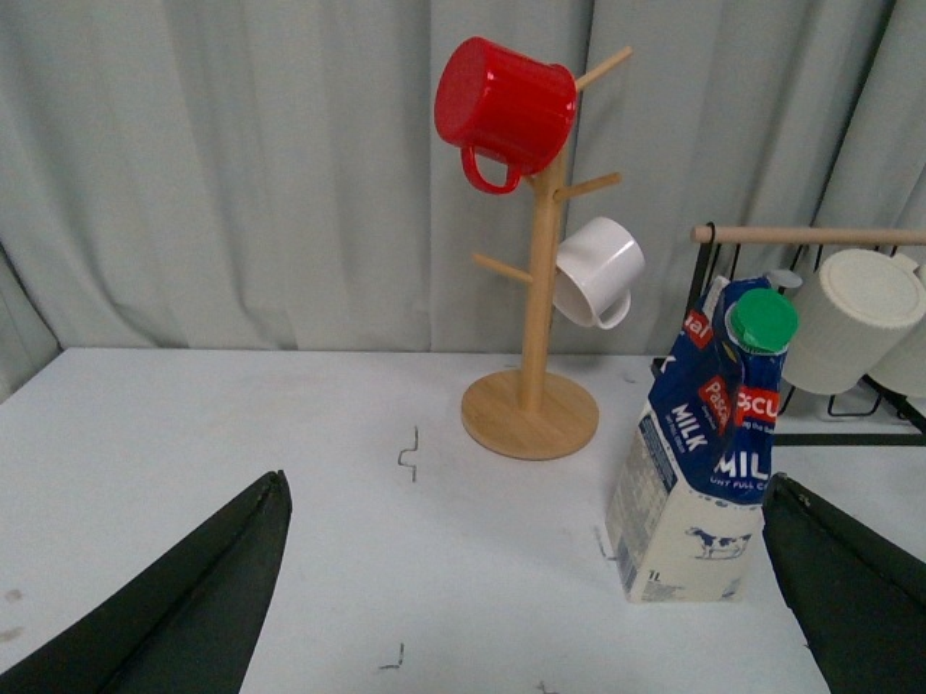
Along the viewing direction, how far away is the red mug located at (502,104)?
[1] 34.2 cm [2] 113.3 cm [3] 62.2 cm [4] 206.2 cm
1
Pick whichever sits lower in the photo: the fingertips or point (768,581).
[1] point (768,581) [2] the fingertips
1
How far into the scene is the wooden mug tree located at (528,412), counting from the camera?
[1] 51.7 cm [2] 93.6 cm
1
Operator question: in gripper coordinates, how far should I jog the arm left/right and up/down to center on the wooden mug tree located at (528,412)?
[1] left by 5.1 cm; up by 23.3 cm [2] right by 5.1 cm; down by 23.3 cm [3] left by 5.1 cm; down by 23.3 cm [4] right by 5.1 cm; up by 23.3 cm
2
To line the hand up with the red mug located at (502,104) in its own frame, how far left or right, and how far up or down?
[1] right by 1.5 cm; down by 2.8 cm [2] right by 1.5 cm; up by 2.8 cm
2
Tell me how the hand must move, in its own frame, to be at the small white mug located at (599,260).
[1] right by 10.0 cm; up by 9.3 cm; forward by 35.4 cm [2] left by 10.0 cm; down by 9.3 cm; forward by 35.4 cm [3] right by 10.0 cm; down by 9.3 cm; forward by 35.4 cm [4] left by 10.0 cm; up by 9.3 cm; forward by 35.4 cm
3
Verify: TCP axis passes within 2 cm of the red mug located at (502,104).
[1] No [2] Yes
1
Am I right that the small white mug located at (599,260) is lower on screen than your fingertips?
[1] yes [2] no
2
